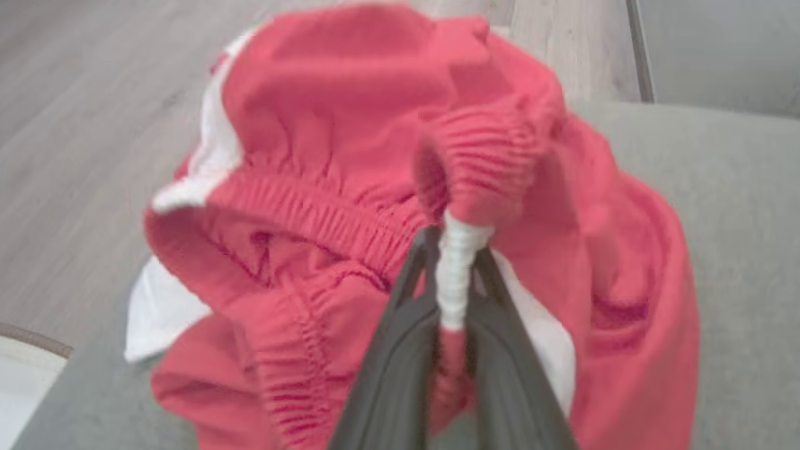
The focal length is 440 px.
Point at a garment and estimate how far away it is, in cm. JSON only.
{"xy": [388, 125], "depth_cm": 16.1}
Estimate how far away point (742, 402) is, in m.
0.162
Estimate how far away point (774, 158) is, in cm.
25.5
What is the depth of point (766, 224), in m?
0.219
